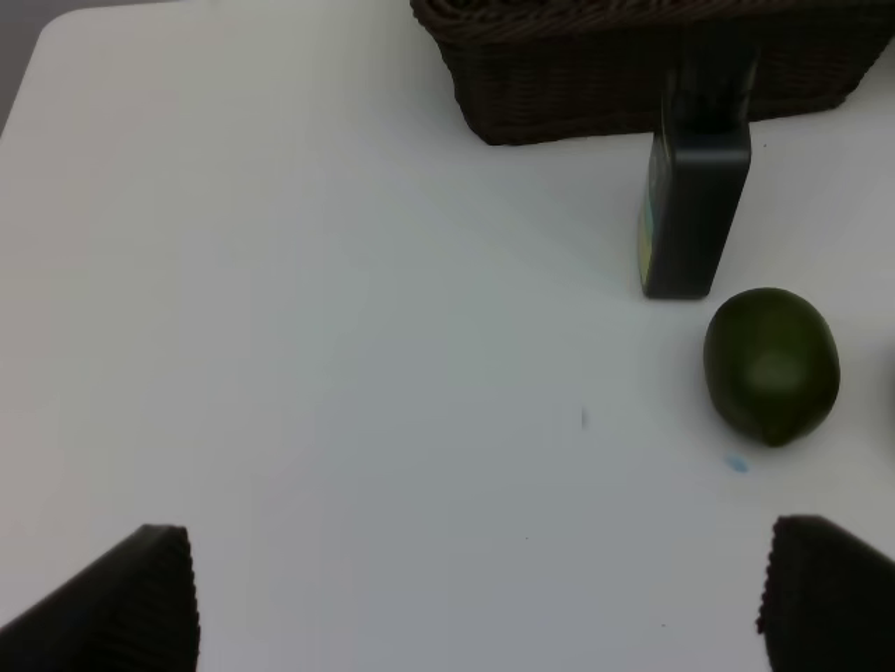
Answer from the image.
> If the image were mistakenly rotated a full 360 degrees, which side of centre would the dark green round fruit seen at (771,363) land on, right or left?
Right
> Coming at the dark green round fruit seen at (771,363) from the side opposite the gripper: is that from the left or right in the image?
Right
